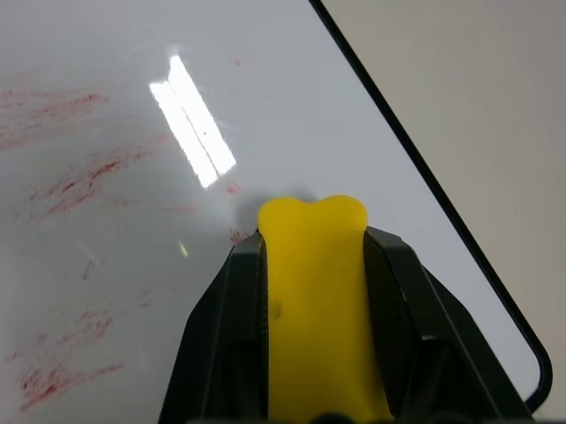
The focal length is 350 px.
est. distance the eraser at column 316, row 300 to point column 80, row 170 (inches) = 3
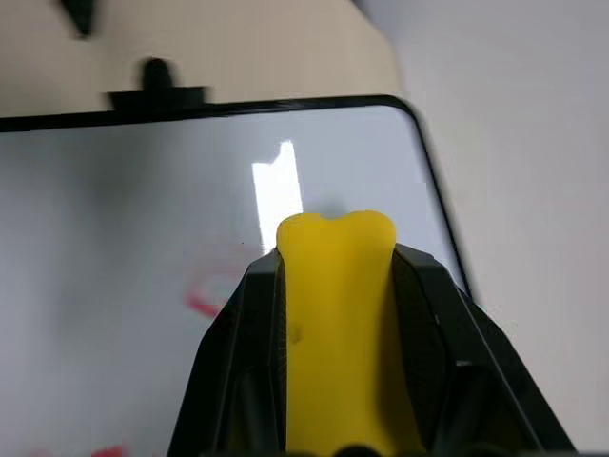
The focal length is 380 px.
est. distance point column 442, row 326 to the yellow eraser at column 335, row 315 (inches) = 1
